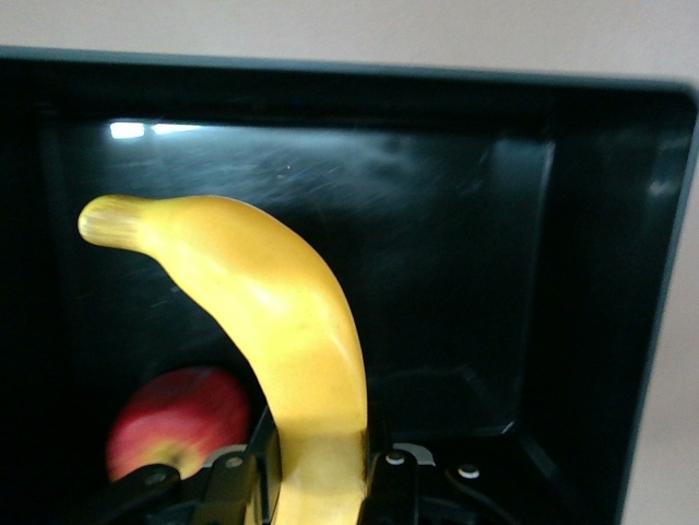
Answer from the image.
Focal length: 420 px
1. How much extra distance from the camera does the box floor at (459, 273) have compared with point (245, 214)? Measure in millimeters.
156 millimetres
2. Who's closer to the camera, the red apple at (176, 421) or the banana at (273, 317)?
The banana
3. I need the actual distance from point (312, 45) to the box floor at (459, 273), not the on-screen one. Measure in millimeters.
167 millimetres
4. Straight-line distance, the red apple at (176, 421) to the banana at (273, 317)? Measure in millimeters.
152 millimetres
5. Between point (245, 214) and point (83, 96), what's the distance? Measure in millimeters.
154 millimetres
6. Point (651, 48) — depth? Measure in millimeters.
262 millimetres
